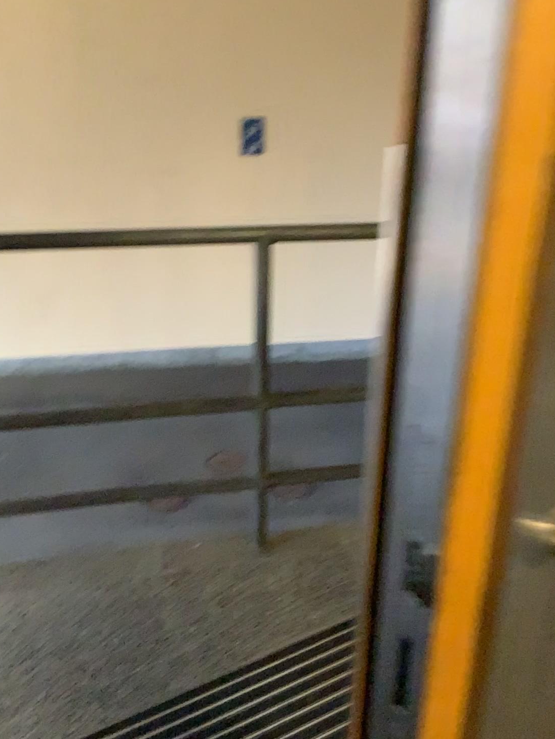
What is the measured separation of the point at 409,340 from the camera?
54 cm

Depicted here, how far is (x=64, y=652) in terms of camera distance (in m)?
1.93

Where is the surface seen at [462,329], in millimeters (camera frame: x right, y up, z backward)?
(116, 25, -503)

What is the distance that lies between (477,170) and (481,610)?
0.34m

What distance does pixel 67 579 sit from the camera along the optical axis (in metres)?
2.14

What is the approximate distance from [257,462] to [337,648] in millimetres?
544

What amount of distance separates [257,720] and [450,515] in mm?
1351

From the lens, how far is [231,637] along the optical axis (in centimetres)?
197

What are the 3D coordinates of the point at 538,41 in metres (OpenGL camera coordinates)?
(0.14, 0.18, -0.44)

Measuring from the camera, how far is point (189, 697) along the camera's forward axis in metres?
1.80

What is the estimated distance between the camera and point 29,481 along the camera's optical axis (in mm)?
4248

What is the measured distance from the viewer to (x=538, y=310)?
0.53m

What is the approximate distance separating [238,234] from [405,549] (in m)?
1.47

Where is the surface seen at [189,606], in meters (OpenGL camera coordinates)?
(-0.23, -0.61, -2.07)

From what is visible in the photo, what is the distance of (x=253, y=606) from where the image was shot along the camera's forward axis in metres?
2.07

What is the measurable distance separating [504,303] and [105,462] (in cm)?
402

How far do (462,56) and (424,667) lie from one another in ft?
1.46

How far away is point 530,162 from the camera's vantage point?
47 cm
